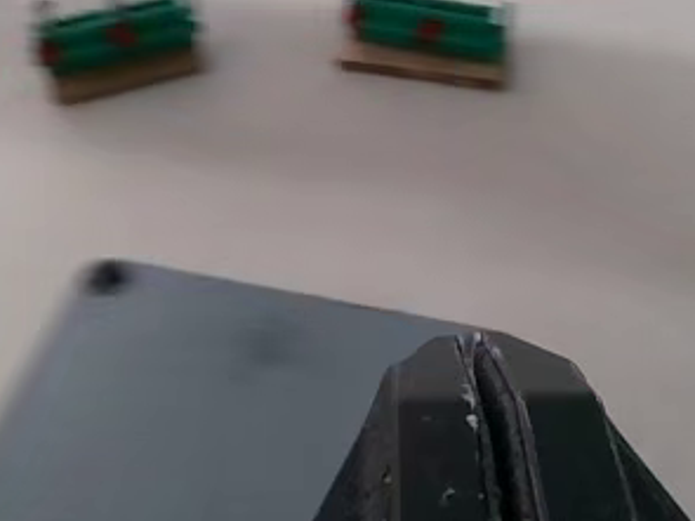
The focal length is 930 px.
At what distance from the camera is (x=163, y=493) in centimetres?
12.7

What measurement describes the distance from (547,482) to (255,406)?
75 mm

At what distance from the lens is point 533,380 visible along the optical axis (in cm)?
7.6

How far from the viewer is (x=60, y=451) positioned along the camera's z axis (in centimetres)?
13.2

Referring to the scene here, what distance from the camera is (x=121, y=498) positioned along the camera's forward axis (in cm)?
12.6

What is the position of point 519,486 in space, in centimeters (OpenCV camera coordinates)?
(1.3, 1.6, 6.7)

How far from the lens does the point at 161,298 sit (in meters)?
0.150

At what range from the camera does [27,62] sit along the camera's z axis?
0.282m

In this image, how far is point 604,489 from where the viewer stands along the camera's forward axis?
6.6 centimetres

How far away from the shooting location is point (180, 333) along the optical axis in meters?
0.145

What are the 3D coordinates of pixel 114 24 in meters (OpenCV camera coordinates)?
(-0.065, -0.066, 0.267)

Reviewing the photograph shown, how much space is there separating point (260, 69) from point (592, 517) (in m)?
0.229

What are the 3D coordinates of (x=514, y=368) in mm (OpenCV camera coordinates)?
(14, 9, 79)

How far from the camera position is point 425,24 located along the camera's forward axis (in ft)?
0.891
